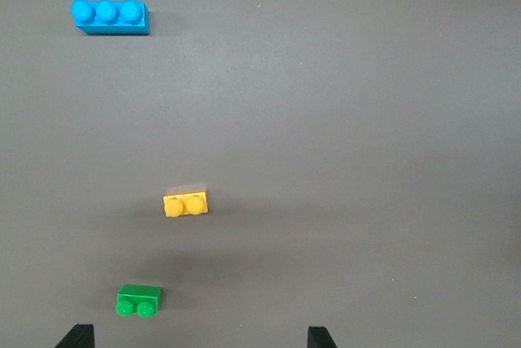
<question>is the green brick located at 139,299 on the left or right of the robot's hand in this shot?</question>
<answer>left</answer>
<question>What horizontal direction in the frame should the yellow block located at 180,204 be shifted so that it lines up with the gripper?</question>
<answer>right</answer>
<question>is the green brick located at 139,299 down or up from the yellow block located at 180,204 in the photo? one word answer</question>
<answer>down</answer>
